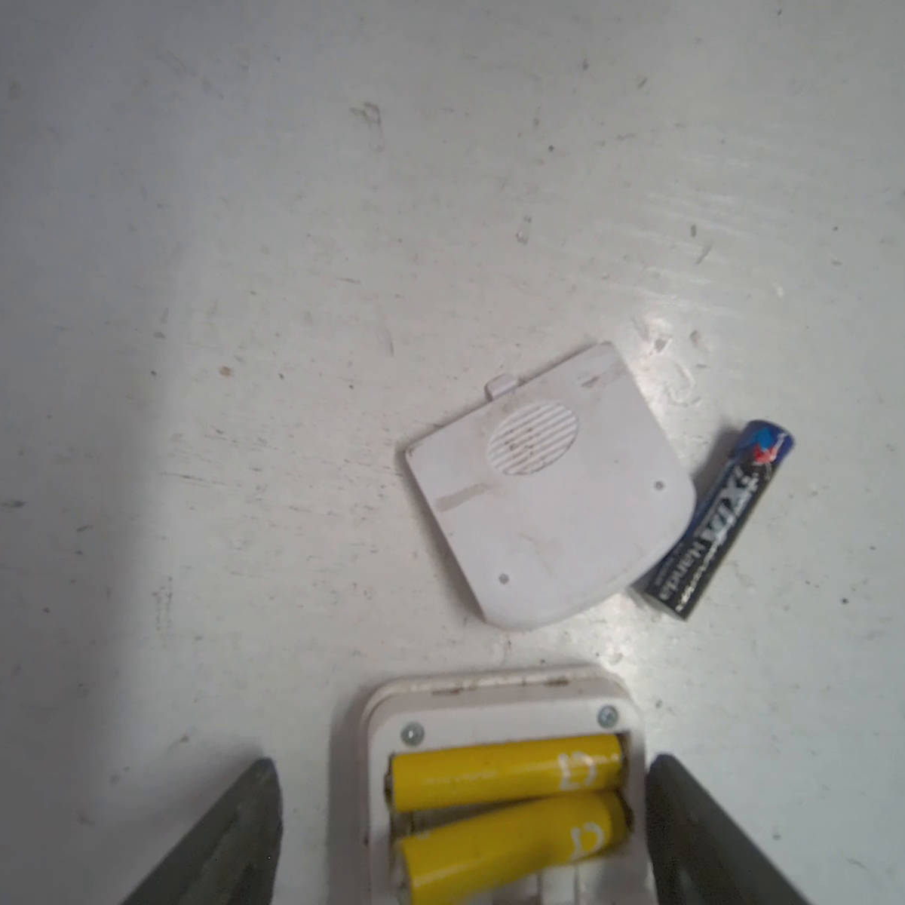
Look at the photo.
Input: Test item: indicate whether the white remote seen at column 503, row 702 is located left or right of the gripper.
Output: right
